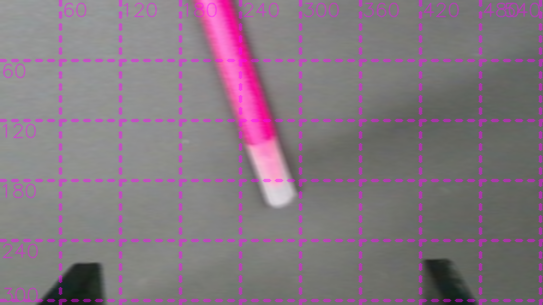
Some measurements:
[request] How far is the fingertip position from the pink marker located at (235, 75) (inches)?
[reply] 5.2
